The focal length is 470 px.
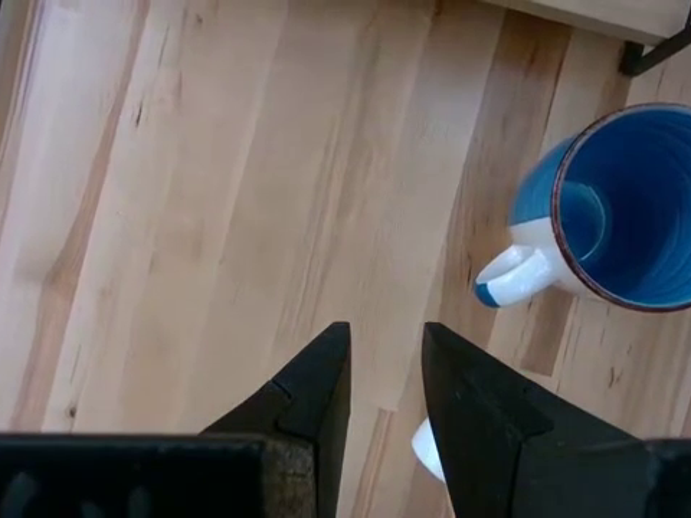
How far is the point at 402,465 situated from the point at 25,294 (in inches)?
10.59

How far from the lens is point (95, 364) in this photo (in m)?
0.30

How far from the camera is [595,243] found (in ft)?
0.93

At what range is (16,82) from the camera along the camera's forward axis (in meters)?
0.30

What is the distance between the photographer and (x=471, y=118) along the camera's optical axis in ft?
0.96

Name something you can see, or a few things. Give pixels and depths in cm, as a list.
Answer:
- dark blue mug (664, 209): 23.4 cm

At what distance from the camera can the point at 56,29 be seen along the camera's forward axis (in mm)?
304

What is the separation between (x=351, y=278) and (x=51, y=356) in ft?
0.67

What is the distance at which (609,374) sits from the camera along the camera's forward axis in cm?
28.9

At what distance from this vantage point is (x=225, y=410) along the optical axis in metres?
0.30

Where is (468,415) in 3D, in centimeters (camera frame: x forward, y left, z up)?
(7.7, -2.1, -2.6)

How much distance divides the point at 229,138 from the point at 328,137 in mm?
64

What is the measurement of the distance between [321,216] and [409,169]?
6.3 centimetres

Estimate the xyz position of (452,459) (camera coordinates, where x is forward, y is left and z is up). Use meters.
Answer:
(0.085, -0.020, -0.037)

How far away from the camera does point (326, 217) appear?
29.7 cm
